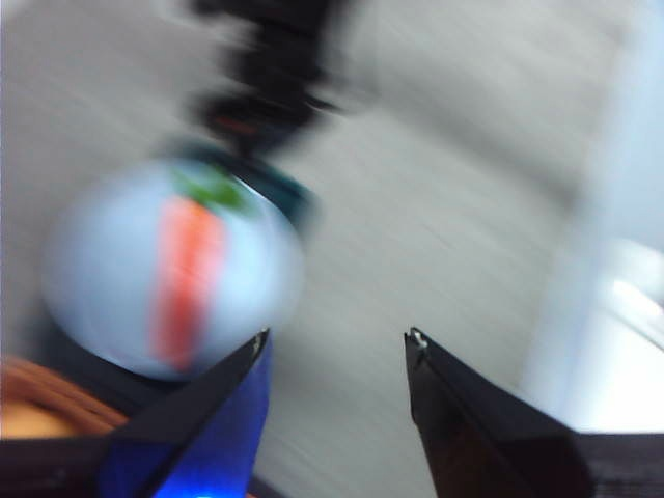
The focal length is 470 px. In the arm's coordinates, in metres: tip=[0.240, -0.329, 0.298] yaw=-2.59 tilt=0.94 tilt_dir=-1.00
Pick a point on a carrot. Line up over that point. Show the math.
Carrot: at (192, 236)
Where the gripper would land: (355, 492)
Gap right in the picture ≈ -0.155 m
Gap up in the picture ≈ 0.225 m
Picture right, in the arm's axes = (cos(yaw), sin(yaw)) = (cos(-2.59), sin(-2.59)) = (-0.852, -0.524)
Picture up, in the arm's axes = (-sin(yaw), cos(yaw)) = (0.524, -0.852)
Move = gap right · picture right + gap up · picture up = -0.155 · (-0.852, -0.524) + 0.225 · (0.524, -0.852) = (0.250, -0.110) m
Goal = tip + move = (0.240, -0.329) + (0.250, -0.110) = (0.490, -0.439) m
Length of the move = √(0.250² + (-0.110)²) = 0.273 m
Lined up to begin with (within 0.02 m)? 0.273 ≥ 0.02, so no
